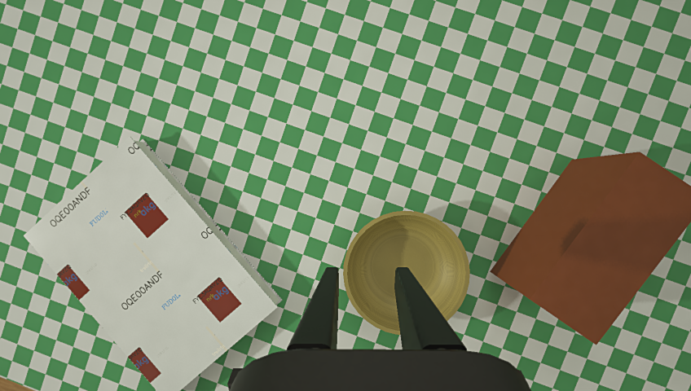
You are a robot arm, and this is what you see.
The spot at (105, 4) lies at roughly 10.6 in from the camera.
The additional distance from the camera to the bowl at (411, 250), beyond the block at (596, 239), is 2.5 in.
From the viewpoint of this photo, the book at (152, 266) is 10.2 in away.
